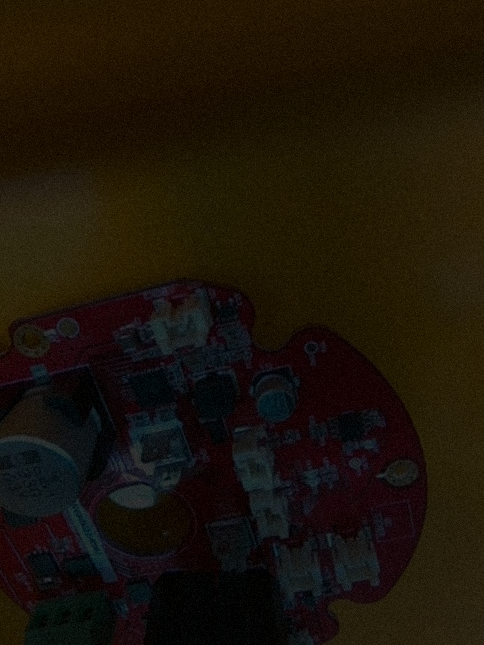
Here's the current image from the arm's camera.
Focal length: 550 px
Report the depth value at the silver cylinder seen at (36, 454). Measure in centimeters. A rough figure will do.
about 8 cm
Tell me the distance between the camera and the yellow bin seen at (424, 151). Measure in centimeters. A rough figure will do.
about 9 cm
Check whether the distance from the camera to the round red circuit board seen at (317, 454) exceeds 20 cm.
no
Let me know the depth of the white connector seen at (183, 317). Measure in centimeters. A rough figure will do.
about 9 cm
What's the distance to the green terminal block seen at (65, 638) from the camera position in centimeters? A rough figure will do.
about 11 cm
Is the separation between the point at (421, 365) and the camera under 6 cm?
no
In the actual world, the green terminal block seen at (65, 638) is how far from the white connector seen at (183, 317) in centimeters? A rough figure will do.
about 7 cm
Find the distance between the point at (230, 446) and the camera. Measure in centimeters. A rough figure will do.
about 10 cm
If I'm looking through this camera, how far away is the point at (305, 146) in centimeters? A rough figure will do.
about 9 cm
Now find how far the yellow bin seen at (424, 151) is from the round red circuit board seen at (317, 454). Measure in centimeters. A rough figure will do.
about 6 cm
